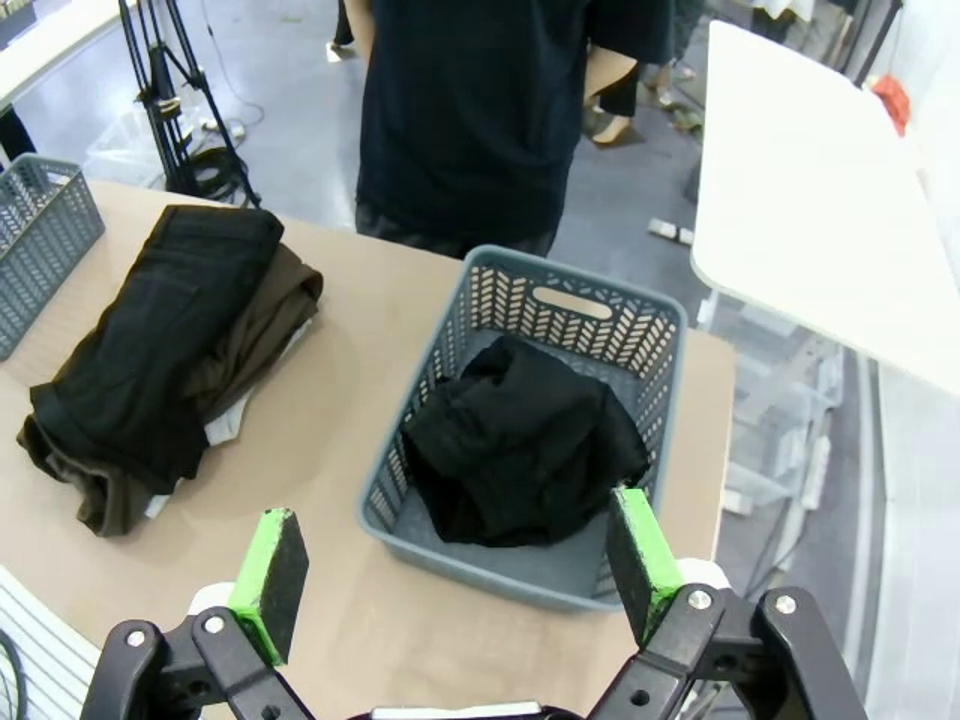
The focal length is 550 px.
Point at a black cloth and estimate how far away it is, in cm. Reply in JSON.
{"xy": [518, 446], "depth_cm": 42.6}
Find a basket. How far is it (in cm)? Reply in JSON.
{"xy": [51, 224], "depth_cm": 58.4}
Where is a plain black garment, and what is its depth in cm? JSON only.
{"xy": [114, 408], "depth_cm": 44.6}
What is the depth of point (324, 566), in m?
0.49
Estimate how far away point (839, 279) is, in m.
0.74
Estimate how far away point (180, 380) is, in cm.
46.0
